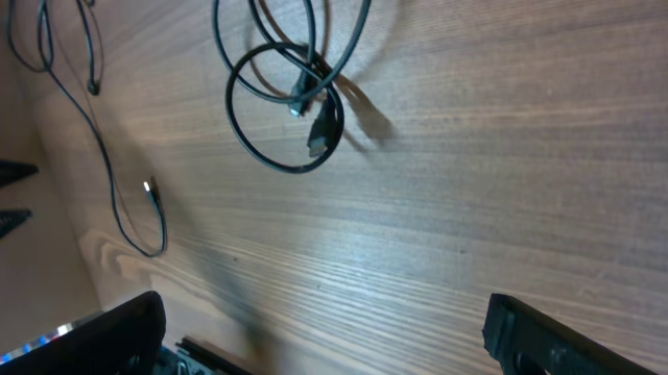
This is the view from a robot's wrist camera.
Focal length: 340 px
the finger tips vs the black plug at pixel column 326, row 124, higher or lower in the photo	lower
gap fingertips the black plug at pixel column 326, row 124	18.2 centimetres
